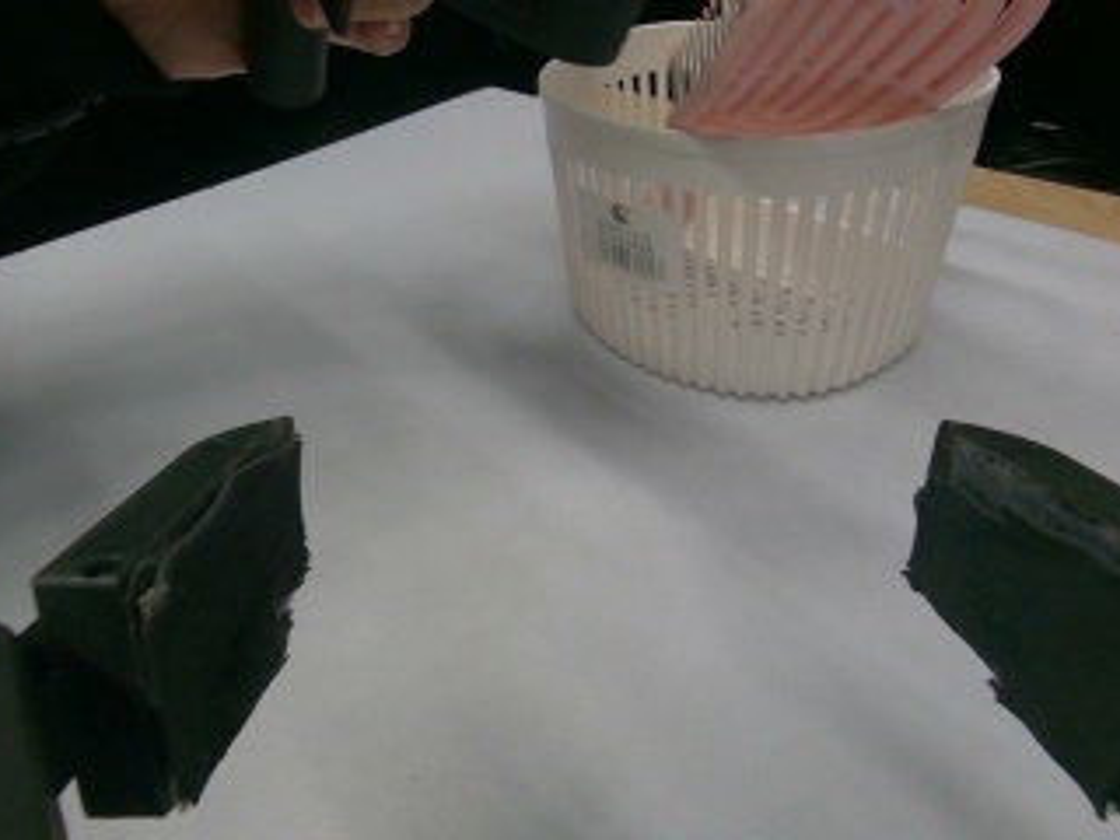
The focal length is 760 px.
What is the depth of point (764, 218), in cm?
23.6
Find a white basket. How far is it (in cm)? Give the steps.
Location: (757, 246)
Edge pixels: (559, 187), (943, 244)
Span in pixels = √((943 - 559)² + (244 - 187)²) = 388 px
True span ≈ 13.5 cm
Distance = focal length × true span / span in pixels = 760 × 13.5 / 388 = 26.4 cm
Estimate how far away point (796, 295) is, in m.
0.25
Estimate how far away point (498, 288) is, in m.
0.37
